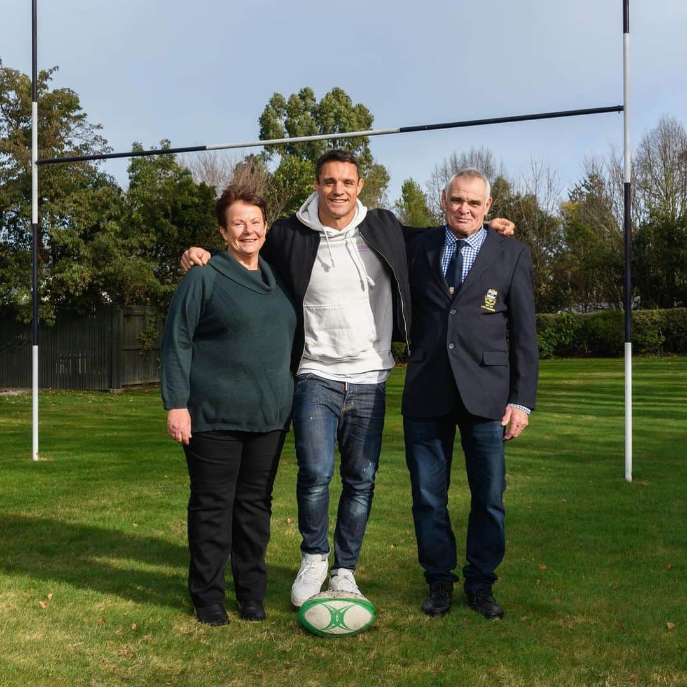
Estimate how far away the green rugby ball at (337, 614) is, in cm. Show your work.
Endpoints: (298, 614), (376, 614)
Real size ≈ 33.6 cm
Size in the image = 376 - 298 = 78 px
Focal length ≈ 870 px
Depth = focal length · real size / size in the image = 870 · 33.6 / 78 = 374.8 cm
